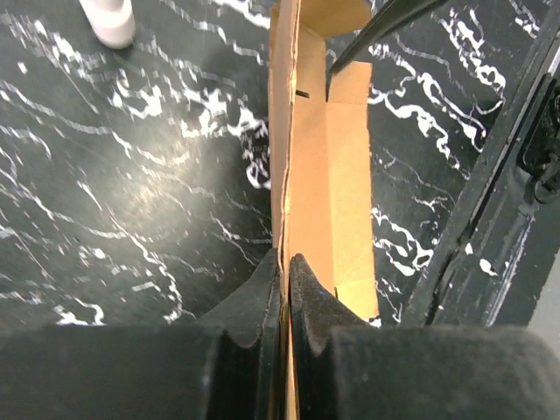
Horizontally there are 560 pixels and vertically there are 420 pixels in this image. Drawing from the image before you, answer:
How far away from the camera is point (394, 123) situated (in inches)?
15.75

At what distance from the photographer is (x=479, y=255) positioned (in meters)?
0.422

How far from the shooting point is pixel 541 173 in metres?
0.439

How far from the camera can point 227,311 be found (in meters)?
0.086

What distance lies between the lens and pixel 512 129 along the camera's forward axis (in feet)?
1.459

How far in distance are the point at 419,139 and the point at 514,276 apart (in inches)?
7.82

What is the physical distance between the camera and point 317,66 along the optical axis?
1.084 feet

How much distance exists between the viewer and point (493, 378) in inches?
1.17

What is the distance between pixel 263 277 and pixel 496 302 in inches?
16.02

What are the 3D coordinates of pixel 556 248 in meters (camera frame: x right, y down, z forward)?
(0.340, 0.048, 0.448)

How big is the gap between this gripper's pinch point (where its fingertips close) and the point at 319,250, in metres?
0.210

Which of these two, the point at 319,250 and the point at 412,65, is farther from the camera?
the point at 412,65

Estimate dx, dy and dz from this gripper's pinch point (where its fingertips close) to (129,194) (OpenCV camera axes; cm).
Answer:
(-13.1, -3.2, 17.8)

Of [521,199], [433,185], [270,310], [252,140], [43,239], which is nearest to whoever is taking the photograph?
[270,310]

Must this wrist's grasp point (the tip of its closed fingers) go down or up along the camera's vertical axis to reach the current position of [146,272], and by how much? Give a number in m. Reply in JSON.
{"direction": "down", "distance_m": 0.034}

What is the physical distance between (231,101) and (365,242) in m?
0.188

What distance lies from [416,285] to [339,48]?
0.856ft

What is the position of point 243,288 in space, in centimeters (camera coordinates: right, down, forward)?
(-1.0, 2.1, 10.3)

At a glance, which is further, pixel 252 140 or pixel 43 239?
pixel 252 140

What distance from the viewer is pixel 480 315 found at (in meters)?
0.416

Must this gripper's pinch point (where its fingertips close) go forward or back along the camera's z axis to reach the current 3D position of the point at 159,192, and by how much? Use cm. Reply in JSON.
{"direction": "forward", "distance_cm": 18.4}

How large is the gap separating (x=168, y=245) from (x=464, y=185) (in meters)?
0.323

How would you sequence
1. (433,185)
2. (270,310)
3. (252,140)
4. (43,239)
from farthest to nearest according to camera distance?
(433,185), (252,140), (43,239), (270,310)

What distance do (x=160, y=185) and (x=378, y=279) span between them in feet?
0.757

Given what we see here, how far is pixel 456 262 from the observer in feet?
1.361

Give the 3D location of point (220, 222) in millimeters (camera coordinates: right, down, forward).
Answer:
(-53, 12, 346)
